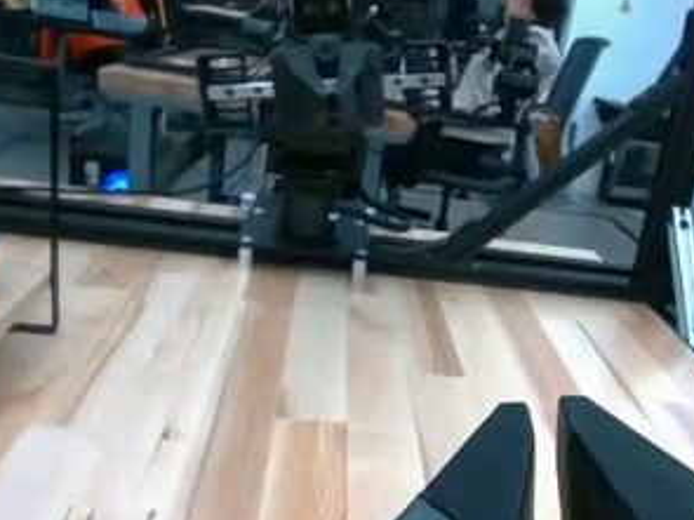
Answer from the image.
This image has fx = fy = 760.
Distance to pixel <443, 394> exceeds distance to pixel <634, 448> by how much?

17.9 inches

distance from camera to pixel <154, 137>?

95.9 inches

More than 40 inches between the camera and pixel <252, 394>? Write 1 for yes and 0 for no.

0

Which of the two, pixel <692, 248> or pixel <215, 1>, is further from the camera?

Pixel <215, 1>

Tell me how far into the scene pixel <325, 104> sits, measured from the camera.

22.2 inches

